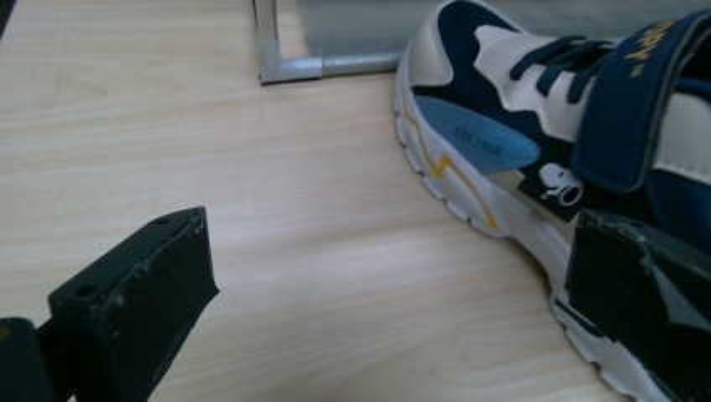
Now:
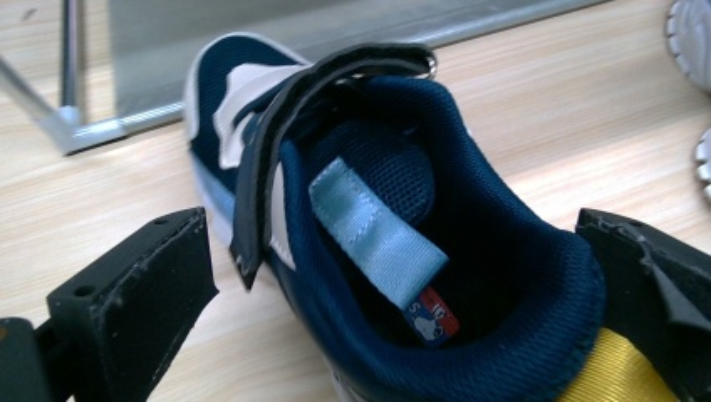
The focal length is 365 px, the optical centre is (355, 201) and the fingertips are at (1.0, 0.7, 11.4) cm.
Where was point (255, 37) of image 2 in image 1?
[483, 6]
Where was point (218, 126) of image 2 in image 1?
[485, 74]
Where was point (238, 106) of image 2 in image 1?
[507, 58]
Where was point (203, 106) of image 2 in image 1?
[452, 56]
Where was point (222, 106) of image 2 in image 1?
[478, 58]
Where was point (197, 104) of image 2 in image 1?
[444, 54]
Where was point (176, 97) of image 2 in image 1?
[375, 51]
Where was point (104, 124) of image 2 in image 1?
[307, 62]
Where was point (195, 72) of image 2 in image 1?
[436, 25]
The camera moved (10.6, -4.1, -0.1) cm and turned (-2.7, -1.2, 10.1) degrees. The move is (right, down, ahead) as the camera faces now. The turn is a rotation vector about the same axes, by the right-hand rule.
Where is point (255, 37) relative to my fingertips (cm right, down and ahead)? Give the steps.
Same point in image 1: (483, 6)
Lens distortion: small
Corrected for the turn = (483, 6) rotated by (2.7, 1.2, -10.1) degrees = (456, -39)
Disparity in x = 456 - 255 = 201 px
Pixels from centre = 456 - 355 = 101 px
Depth = (focal length × move right - pixels from centre × move ahead) / disparity = (365 × 10.6 - 101 × (-0.1)) / 201 = (3869 - (-10.1)) / 201 = 3879.1 / 201 = 19.3 cm
Right of the camera = (x - centre x) × depth / focal length = (255 - 355) × 19.3 / 365 = -5.3 cm
Down from the camera = (y - centre y) × depth / focal length = (37 - 201) × 19.3 / 365 = -8.7 cm
Offset = (right, down, depth) - fingertips = (-5.3, -8.7, 19.3) - (1.0, 0.7, 11.4) = (-6.3, -9.4, 7.9) cm
If I closed now, would that point be between the fingertips? no
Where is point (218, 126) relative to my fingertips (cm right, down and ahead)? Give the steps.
Same point in image 1: (485, 74)
Lens distortion: small
Corrected for the turn = (485, 74) rotated by (2.7, 1.2, -10.1) degrees = (470, 31)
Disparity in x = 470 - 218 = 252 px
Pixels from centre = 470 - 355 = 115 px
Depth = (focal length × move right - pixels from centre × move ahead) / disparity = (365 × 10.6 - 115 × (-0.1)) / 252 = (3869 - (-11.5)) / 252 = 3880.5 / 252 = 15.4 cm
Right of the camera = (x - centre x) × depth / focal length = (218 - 355) × 15.4 / 365 = -5.8 cm
Down from the camera = (y - centre y) × depth / focal length = (126 - 201) × 15.4 / 365 = -3.2 cm
Offset = (right, down, depth) - fingertips = (-5.8, -3.2, 15.4) - (1.0, 0.7, 11.4) = (-6.8, -3.9, 4.0) cm
If I closed now, would that point be between the fingertips? no
